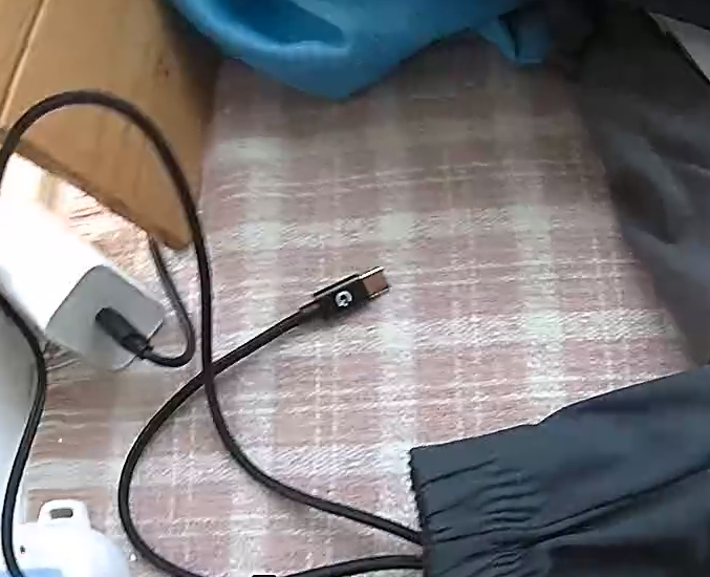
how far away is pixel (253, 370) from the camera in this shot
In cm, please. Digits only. 21.9
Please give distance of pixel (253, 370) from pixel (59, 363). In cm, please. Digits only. 8.1
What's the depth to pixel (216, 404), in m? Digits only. 0.213
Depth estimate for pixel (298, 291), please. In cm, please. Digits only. 22.8
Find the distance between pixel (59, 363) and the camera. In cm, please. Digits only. 23.1
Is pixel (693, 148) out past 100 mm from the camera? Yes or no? yes
